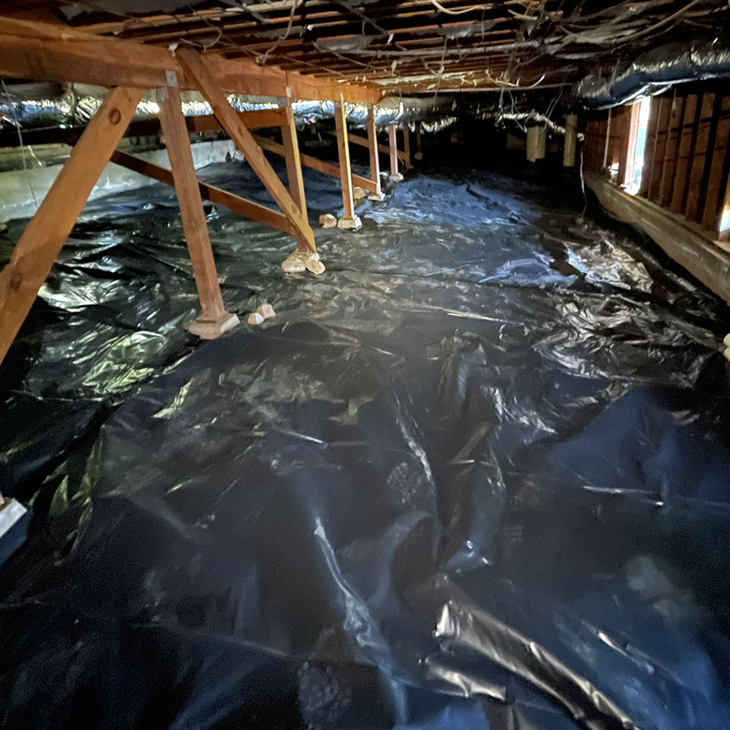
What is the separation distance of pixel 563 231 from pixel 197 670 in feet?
15.5

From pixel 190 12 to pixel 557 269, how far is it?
2.86 metres

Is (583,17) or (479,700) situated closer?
(479,700)

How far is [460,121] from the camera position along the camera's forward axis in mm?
10525

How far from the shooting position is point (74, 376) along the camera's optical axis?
2454 millimetres

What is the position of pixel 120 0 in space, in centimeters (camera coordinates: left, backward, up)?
(78, -158, 117)

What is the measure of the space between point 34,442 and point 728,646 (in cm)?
236

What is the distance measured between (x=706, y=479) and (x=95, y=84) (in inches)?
104

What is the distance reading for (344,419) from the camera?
200 cm

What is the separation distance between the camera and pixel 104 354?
2.64 metres

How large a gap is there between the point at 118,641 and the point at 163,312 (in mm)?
2183

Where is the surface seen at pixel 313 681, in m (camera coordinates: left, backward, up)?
(0.12, -1.13, -0.73)

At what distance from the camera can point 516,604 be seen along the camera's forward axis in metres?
1.26

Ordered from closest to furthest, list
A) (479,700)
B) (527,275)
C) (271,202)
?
(479,700), (527,275), (271,202)

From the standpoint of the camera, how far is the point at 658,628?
1.17m

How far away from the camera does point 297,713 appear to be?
42.4 inches

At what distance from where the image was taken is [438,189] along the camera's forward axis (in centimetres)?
672

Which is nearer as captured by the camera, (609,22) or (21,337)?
(609,22)

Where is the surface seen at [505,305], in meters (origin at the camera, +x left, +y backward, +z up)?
(-0.88, -2.97, 0.37)

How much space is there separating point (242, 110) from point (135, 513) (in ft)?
12.0

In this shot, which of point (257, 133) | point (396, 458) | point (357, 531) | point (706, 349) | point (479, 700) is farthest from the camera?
point (257, 133)

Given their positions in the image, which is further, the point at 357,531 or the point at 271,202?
the point at 271,202

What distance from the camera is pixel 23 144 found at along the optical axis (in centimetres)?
286
